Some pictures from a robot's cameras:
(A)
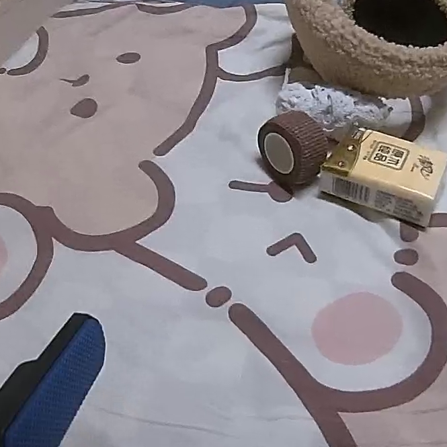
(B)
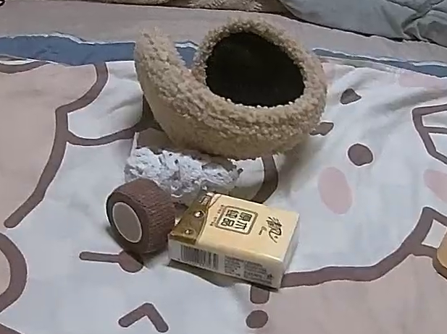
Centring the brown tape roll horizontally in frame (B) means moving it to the right.
